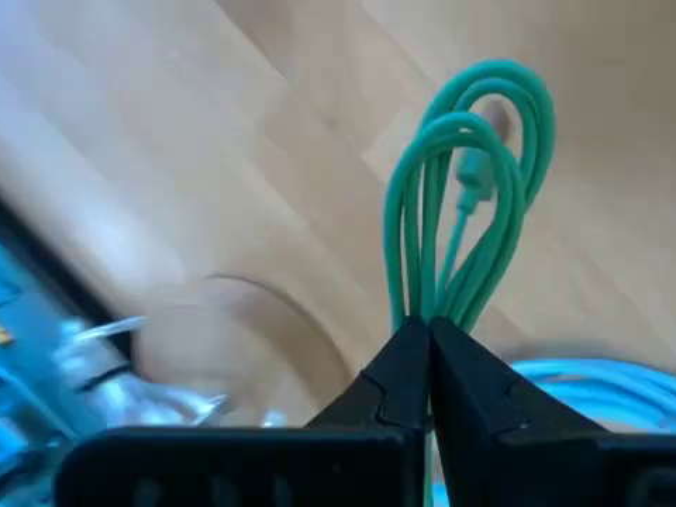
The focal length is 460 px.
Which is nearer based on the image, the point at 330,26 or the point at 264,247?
the point at 330,26

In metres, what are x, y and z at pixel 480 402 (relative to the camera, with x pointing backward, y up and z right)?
(-0.064, -0.022, 0.021)

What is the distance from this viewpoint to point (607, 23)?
0.476 feet

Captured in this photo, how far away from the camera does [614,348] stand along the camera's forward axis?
0.605ft

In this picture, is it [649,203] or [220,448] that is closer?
[220,448]

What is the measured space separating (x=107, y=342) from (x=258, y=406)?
121 mm

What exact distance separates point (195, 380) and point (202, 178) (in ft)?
0.395

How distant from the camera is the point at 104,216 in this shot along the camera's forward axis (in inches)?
12.50

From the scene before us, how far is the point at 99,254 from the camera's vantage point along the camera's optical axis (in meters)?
0.337

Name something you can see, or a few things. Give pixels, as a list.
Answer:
- small green cable coil (469, 197)

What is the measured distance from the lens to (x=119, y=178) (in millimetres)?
295

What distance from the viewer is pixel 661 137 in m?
0.149

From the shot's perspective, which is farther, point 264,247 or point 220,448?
point 264,247

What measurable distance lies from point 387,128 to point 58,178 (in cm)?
24.5

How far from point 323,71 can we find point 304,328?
0.136 meters

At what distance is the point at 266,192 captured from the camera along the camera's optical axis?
0.244 meters

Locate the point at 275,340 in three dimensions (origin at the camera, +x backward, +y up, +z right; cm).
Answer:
(-24.7, -4.6, -3.3)

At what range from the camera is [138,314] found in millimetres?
343
